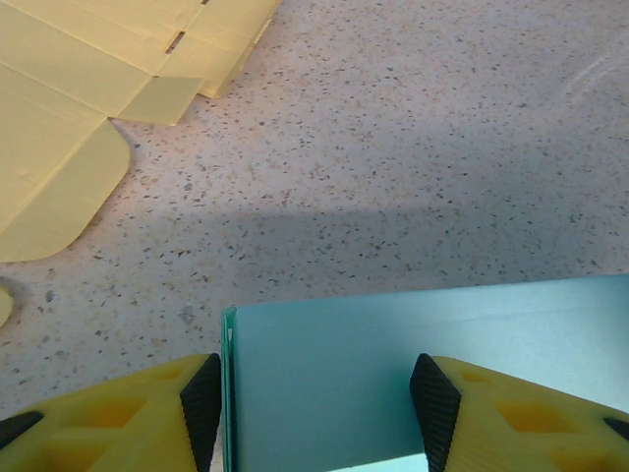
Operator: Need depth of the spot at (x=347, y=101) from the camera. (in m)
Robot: I'd say 0.261 m.
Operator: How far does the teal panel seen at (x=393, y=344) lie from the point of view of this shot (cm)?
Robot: Around 9.8 cm.
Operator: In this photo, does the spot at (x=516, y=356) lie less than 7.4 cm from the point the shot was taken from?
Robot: no
